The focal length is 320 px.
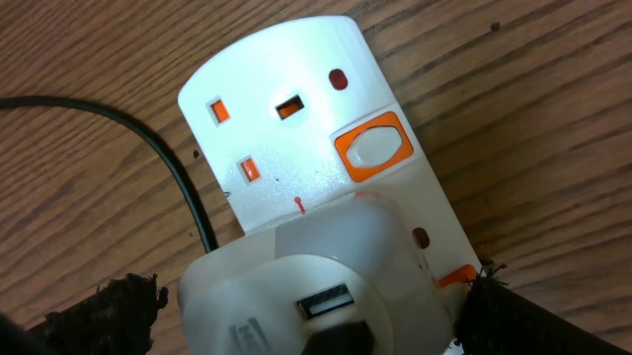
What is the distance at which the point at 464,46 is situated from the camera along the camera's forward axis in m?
0.109

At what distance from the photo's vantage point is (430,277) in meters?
0.071

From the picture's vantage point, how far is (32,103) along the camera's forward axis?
0.505 feet

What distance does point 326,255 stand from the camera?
2.71 inches

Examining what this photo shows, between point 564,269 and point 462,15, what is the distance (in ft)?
0.313

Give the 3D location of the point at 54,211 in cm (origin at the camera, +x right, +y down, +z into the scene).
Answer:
(-13.1, 1.8, 16.2)

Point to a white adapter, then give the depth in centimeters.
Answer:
(295, 266), 7.1 centimeters

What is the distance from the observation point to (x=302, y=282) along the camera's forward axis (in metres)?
0.071

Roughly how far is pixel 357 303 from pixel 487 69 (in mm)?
91

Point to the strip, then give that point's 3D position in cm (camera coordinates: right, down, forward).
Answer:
[286, 148], at (-0.8, -0.9, 10.1)

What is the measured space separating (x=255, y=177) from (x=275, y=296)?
44 millimetres

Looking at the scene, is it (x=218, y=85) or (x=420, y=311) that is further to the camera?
(x=218, y=85)

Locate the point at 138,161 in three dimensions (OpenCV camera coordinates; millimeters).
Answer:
(-80, -7, 146)

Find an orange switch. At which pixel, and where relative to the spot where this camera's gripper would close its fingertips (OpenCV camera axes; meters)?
(456, 278), offset (0.045, -0.003, 0.005)

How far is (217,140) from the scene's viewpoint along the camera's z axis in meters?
0.108

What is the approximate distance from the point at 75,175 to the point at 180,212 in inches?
2.35

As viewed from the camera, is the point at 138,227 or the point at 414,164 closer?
the point at 414,164

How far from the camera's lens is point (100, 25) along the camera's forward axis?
0.141 m

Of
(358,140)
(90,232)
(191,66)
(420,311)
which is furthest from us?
(90,232)

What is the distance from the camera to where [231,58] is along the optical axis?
0.336ft

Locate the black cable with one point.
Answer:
[180,174]
